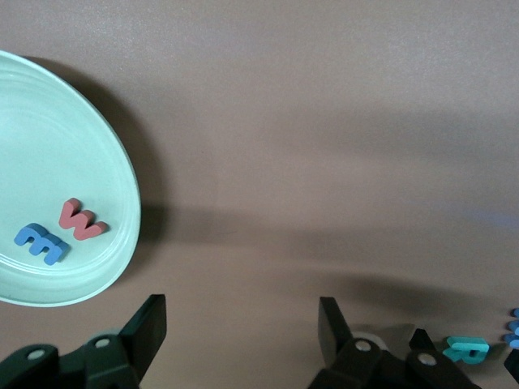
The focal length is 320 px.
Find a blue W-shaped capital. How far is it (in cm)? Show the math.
Location: (33, 231)
Endpoints: (20, 229), (61, 256)
Apparent size = sqrt((61 - 20)**2 + (256 - 229)**2) = 49 px
Actual size ~ 3.8 cm
Depth = focal length * actual size / apparent size = 320 * 3.8 / 49 = 24.8 cm
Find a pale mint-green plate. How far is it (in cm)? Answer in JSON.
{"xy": [62, 153], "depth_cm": 24.0}
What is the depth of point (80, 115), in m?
0.228
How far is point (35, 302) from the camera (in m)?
0.262
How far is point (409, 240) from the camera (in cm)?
25.9
